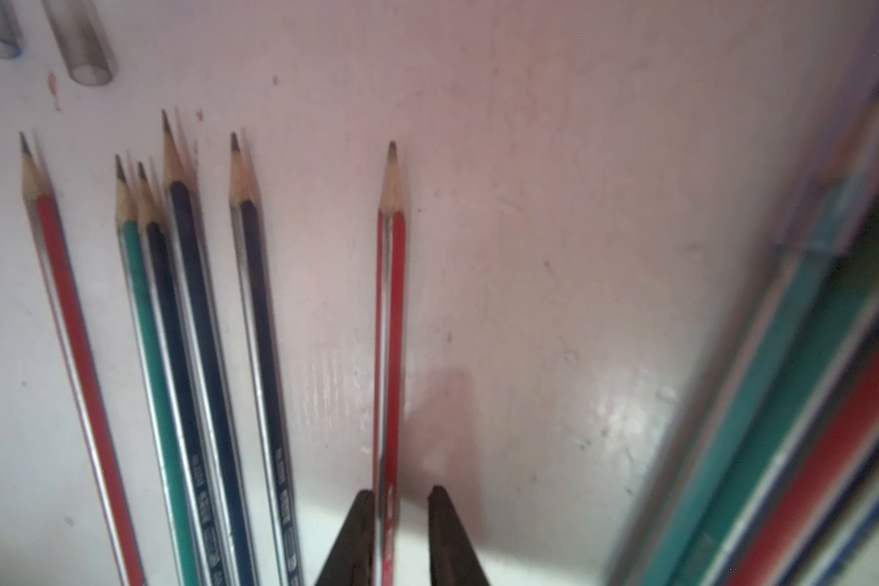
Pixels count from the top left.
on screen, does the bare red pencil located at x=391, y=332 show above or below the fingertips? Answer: Above
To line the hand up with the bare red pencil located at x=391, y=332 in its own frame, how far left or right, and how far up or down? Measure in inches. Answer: Left 0.2in, up 1.6in
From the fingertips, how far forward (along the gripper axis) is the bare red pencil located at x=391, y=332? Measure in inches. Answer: Around 0.7in
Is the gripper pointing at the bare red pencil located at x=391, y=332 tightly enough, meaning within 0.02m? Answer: No
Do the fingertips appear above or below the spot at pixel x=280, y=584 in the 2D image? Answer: Above
